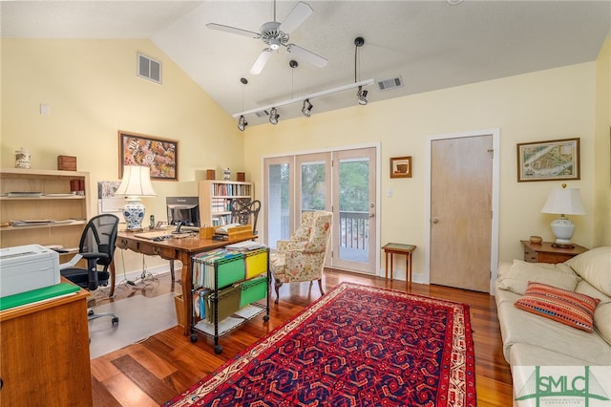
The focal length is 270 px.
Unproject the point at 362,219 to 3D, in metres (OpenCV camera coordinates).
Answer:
(0.90, 0.25, 4.29)

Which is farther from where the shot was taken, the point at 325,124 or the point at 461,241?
the point at 325,124

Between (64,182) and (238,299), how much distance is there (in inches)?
109

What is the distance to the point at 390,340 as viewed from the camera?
2.23 meters

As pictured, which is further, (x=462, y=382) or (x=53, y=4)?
(x=53, y=4)

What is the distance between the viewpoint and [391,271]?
3.82 meters

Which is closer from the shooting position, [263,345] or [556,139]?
[263,345]

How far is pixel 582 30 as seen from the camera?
2553mm

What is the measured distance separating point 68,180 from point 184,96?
210 cm

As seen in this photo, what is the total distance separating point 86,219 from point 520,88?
5.37 meters

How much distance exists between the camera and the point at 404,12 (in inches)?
107

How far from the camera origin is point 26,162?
2.91 m

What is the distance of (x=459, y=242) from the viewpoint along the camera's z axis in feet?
11.7

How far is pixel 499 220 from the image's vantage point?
10.8 feet

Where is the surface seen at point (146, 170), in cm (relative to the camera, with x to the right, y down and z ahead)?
(-201, -42, 341)

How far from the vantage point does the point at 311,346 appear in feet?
7.04

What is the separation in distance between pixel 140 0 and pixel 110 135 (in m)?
1.73

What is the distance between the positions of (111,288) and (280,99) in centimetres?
360

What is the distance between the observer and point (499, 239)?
10.9 ft

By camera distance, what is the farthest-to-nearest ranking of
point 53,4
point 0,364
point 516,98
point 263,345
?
point 516,98 > point 53,4 > point 263,345 > point 0,364

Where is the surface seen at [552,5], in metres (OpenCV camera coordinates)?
(2.18, -1.75, 2.39)

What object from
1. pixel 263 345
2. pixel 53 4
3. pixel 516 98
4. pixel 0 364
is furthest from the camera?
pixel 516 98

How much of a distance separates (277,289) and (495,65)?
3589 millimetres
